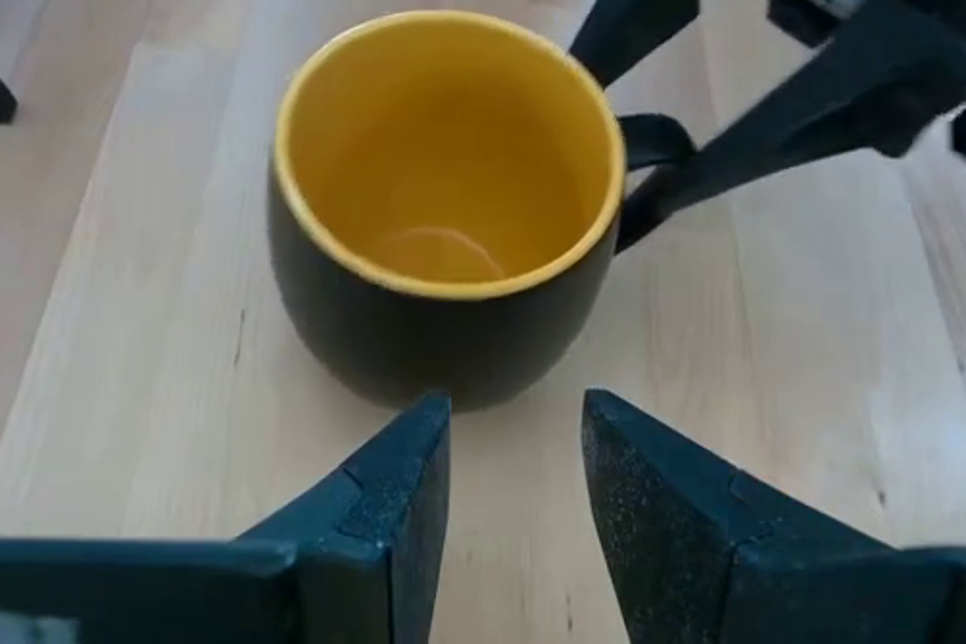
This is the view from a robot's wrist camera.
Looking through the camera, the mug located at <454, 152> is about 20.2 cm away.
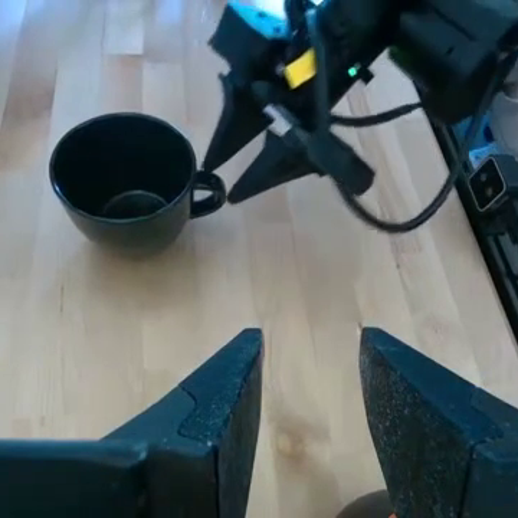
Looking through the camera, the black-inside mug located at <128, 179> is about 42.5 cm away.
